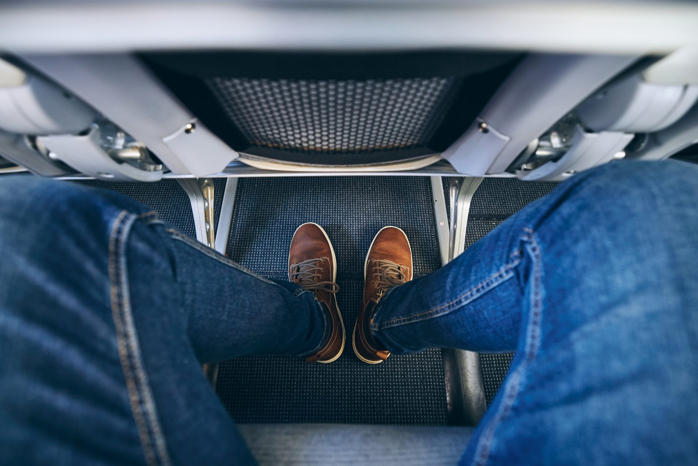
far object the white rubber sole @ 333,295 vs the spot at pixel 465,33 = white rubber sole @ 333,295
distance camera to the brown leather sneaker @ 319,281 (centimetres) = 79.2
the spot at pixel 35,6 distance from viewpoint (centimetres) = 30.5
the spot at pixel 606,264 distance from lens (centimetres) = 38.4
the spot at pixel 280,228 camera distance (centimetres) = 89.5
